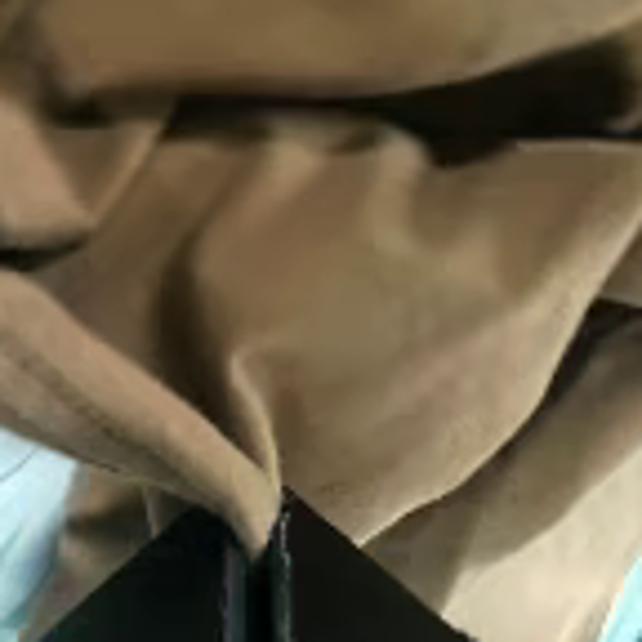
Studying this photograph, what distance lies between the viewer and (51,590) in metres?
0.230

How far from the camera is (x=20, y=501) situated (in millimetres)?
213

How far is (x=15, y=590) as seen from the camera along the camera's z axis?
0.223 meters

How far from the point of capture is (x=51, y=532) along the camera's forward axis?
22.4 cm

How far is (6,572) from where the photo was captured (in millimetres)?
218
